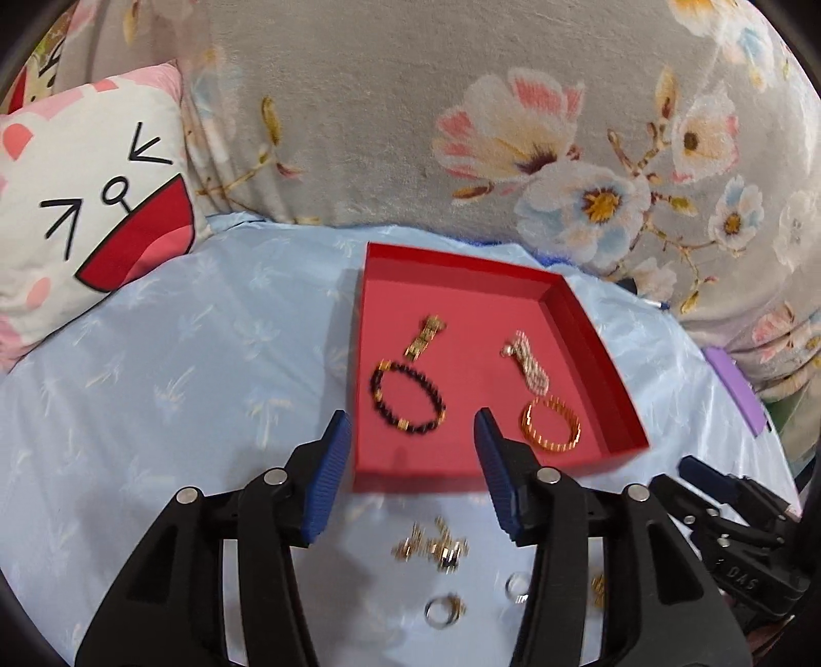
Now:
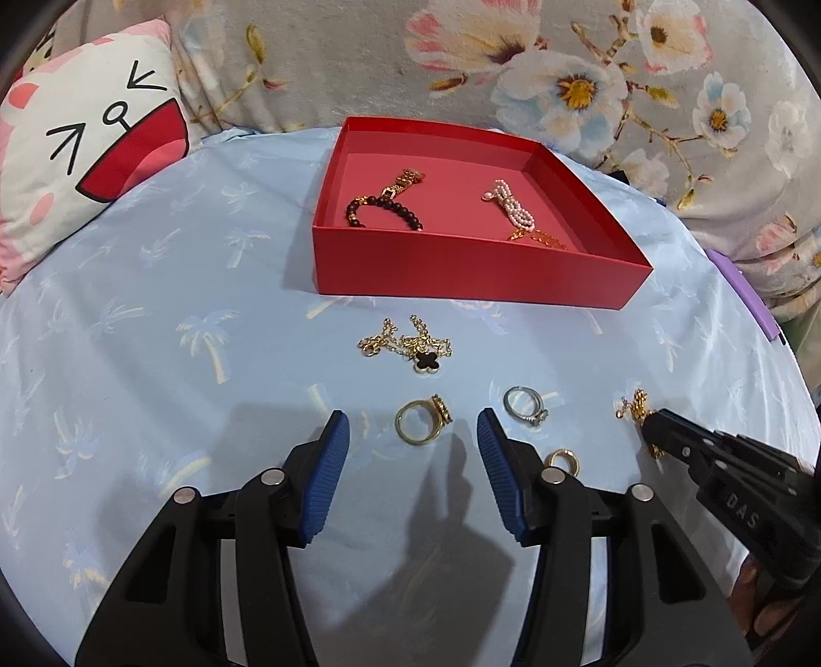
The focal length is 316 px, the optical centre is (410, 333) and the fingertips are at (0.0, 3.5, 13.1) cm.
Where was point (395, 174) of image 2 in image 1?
[416, 319]
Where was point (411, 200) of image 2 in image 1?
[433, 358]
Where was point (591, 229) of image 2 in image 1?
[601, 391]
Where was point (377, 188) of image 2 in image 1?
[400, 344]
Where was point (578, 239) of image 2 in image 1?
[586, 394]
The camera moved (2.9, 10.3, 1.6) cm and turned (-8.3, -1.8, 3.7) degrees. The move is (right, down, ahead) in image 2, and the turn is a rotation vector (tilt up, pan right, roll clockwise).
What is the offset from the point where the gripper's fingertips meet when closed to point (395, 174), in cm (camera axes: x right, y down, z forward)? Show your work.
In image 1: (416, 319)
Lens distortion: too large to triangulate
Depth ≈ 29.6 cm
Right of the camera ≈ -1.6 cm
Down from the camera ≈ -16.3 cm
Offset = (right, down, depth) − fingertips = (-1.6, -16.3, 29.6) − (0.0, 3.5, 13.1) = (-1.6, -19.8, 16.5) cm
Would closing now pinch that exact spot? no
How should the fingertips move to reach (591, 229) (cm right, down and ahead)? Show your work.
In image 1: (601, 391)
Lens distortion: too large to triangulate
Depth ≈ 25.4 cm
Right of the camera ≈ 17.2 cm
Down from the camera ≈ -9.9 cm
Offset = (right, down, depth) − fingertips = (17.2, -9.9, 25.4) − (0.0, 3.5, 13.1) = (17.2, -13.4, 12.3) cm
Would closing now pinch that exact spot? no
